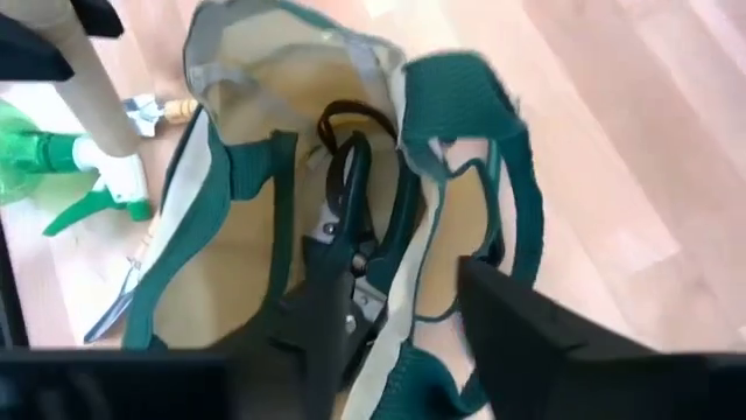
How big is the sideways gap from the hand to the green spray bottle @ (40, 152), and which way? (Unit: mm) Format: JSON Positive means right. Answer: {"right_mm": -266}
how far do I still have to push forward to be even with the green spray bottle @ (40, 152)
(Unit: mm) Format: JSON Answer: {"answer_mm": 189}
